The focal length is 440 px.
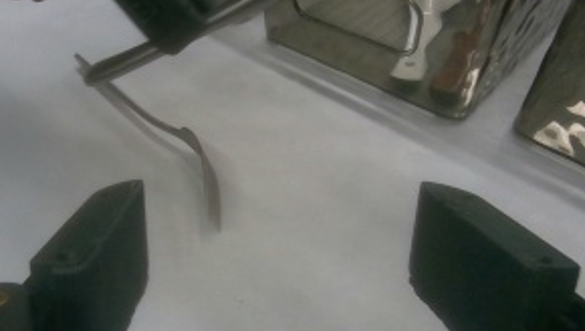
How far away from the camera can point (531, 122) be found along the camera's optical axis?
23.6cm

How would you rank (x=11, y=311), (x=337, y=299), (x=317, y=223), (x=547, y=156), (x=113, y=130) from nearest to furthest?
(x=11, y=311)
(x=337, y=299)
(x=317, y=223)
(x=547, y=156)
(x=113, y=130)

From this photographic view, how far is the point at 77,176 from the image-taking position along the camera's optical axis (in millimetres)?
238

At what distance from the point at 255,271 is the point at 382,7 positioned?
0.15m

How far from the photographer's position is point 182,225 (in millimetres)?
214

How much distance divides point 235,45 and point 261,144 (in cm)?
10.4

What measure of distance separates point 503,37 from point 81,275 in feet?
0.75

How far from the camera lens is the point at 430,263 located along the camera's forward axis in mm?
97

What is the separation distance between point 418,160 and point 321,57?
0.321 feet

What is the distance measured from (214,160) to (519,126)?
16.1 cm

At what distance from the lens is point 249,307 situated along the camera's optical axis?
7.29 inches

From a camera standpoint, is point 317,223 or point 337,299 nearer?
point 337,299

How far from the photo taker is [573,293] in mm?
72

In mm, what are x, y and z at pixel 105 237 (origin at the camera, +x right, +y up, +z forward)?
(-32, -12, 71)

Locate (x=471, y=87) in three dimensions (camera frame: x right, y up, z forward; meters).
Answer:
(0.091, 0.040, 0.240)

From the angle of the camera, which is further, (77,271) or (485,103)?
(485,103)

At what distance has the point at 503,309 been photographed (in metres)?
0.08

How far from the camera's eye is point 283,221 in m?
0.21

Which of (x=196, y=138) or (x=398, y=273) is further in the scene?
(x=196, y=138)

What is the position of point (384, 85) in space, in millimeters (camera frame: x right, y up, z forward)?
(53, 47, 270)

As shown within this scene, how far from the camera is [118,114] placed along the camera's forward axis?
272mm

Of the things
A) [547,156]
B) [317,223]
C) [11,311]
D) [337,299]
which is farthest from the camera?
[547,156]

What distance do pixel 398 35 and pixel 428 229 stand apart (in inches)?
6.69
